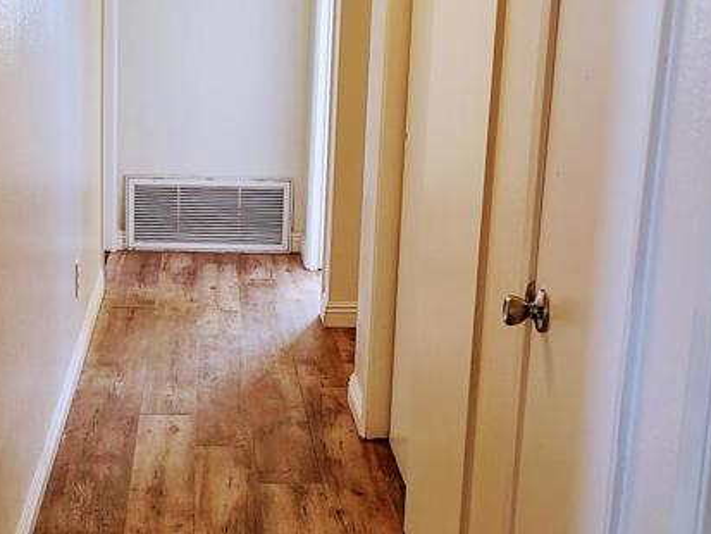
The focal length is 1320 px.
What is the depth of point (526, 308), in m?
1.968
